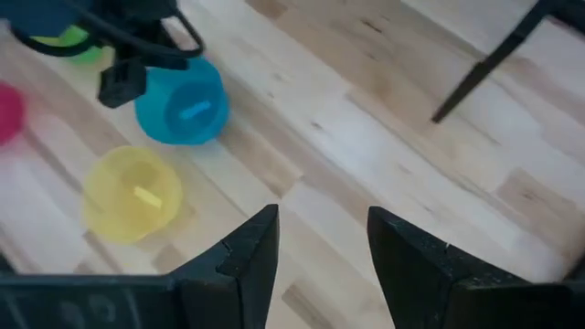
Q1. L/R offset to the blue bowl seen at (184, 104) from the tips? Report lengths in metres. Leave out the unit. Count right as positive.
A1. -0.171

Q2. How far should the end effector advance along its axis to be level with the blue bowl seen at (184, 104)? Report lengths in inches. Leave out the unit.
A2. 12.8

